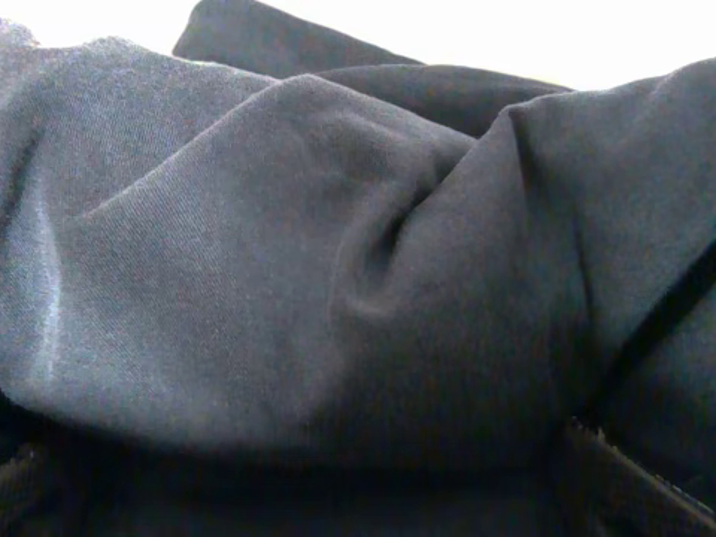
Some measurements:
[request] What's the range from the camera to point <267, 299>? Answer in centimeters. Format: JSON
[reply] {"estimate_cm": 8}
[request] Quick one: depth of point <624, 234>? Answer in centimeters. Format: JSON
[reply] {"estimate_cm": 9}
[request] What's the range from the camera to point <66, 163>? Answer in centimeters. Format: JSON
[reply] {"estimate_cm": 8}
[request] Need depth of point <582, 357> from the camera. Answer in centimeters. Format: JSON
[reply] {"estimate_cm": 9}
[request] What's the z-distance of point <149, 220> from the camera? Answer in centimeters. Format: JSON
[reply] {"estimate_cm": 7}
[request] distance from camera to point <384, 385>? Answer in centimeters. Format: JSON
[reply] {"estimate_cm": 8}
